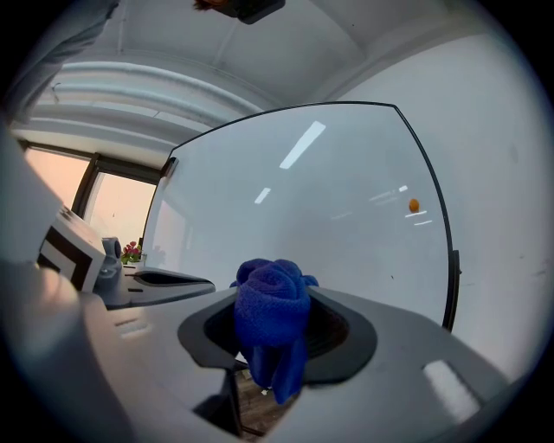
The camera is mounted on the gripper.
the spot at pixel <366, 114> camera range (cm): 34.6
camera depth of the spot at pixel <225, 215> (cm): 37.9
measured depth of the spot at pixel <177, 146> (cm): 63.4
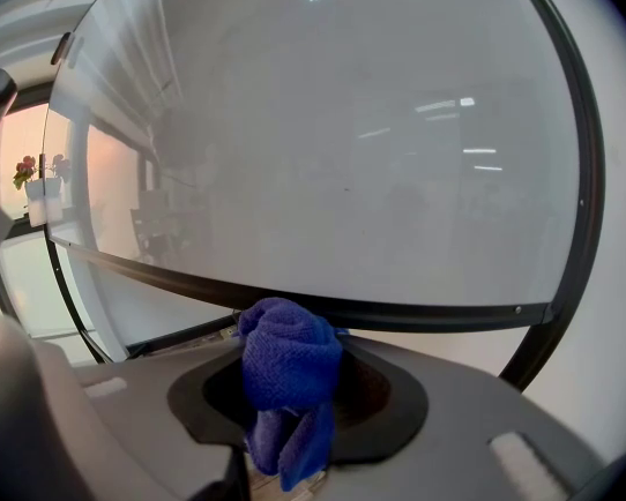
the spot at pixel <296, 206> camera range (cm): 10.3
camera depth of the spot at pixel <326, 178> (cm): 9.6
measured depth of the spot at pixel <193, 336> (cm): 92.2
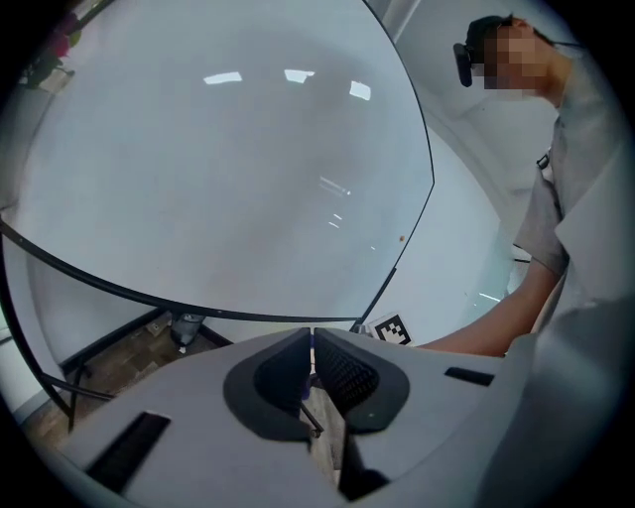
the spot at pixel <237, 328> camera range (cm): 103.1
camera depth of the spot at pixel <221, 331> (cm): 100.0
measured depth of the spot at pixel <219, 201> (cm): 18.7
